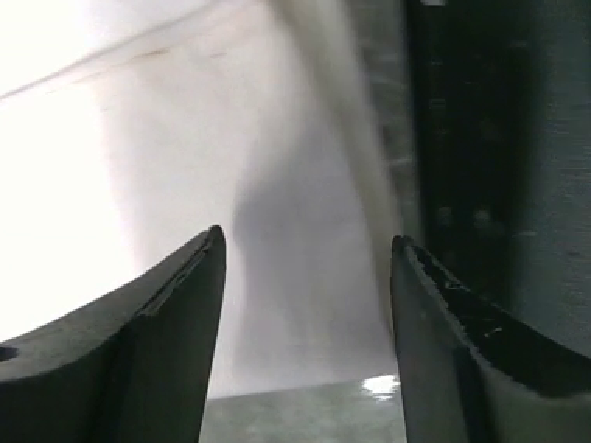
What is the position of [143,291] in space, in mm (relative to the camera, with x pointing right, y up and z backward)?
(-26, -12, -106)

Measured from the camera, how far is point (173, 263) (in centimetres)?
12.2

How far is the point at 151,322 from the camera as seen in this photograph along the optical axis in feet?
0.307

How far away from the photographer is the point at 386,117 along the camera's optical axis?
0.479 ft

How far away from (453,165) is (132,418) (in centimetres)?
9.2

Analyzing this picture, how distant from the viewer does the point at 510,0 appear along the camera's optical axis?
128 mm

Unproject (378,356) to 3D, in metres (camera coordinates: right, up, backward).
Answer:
(0.022, -0.036, -0.165)

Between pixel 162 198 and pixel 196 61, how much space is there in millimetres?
40

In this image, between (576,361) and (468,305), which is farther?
(468,305)

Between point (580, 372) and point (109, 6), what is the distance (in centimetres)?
14.4

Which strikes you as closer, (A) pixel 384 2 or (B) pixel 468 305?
(B) pixel 468 305

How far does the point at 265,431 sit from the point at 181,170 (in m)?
0.080

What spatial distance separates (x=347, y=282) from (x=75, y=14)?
0.339 feet

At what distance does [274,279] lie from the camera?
6.62 inches

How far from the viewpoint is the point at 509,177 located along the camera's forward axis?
13.9cm

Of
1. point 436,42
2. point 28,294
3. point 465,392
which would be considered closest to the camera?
point 465,392

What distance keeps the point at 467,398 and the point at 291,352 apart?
0.356ft

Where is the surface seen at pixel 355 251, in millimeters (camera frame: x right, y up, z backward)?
(16, -7, -158)

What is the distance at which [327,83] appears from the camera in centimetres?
14.8

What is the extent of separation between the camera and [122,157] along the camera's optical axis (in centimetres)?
17.3

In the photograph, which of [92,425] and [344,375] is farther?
[344,375]

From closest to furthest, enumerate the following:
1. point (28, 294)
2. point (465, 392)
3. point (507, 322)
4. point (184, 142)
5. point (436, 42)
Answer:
point (465, 392), point (507, 322), point (436, 42), point (184, 142), point (28, 294)

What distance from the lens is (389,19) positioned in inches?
5.48
